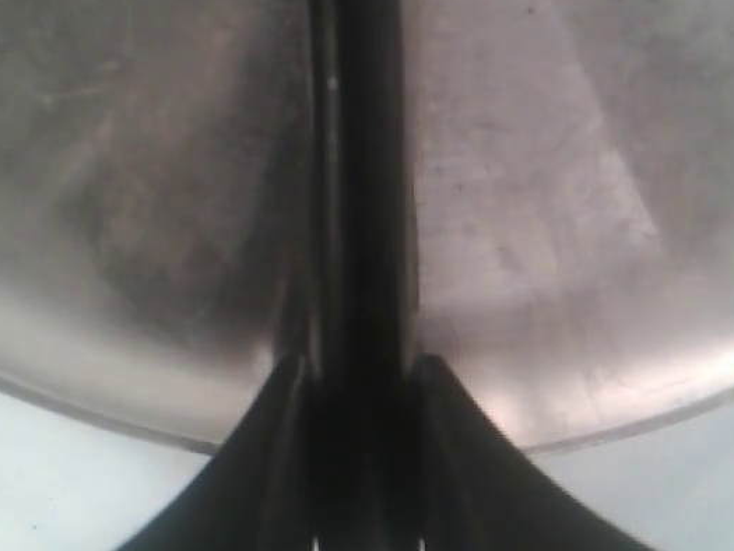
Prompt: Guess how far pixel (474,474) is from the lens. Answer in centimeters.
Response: 8.3cm

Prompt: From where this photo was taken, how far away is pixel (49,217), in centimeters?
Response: 11.4cm

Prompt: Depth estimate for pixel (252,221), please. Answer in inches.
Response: 4.6in

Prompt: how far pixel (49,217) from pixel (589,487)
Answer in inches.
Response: 4.8in

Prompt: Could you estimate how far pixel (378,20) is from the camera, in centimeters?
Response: 10.1cm

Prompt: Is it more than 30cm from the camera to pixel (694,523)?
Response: no

